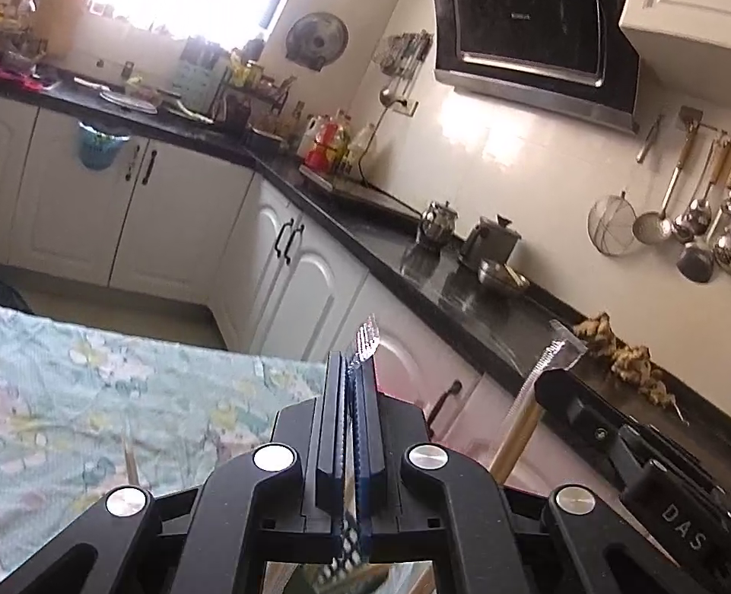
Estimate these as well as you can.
the spot at pixel (334, 536) vs the spot at pixel (201, 215) closest ... the spot at pixel (334, 536)
the spot at pixel (247, 171) depth from viewpoint ... 1.64 m
the spot at pixel (626, 480) camera distance ... 0.14 m
the spot at pixel (74, 10) distance to camera ... 1.39 m
